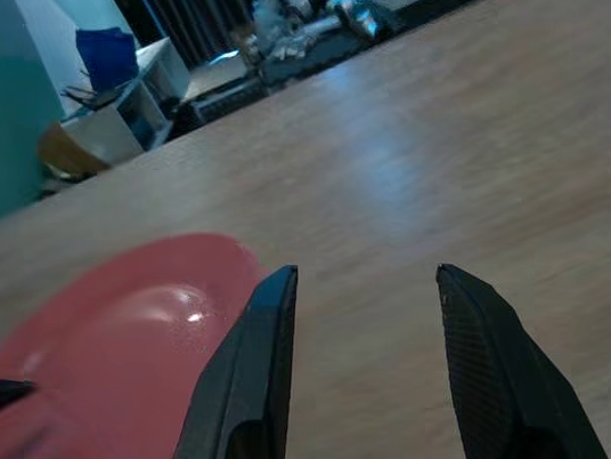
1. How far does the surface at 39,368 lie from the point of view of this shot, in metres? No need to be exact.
It's roughly 0.29 m from the lens.
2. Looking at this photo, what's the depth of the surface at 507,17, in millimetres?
Approximately 461 mm.
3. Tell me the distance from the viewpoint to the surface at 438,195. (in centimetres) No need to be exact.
Roughly 28 cm.
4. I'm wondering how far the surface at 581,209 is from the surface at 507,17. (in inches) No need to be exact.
I'd say 13 in.
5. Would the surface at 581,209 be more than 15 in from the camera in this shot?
No
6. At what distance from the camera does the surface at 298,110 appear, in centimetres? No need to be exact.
It's 49 cm away.
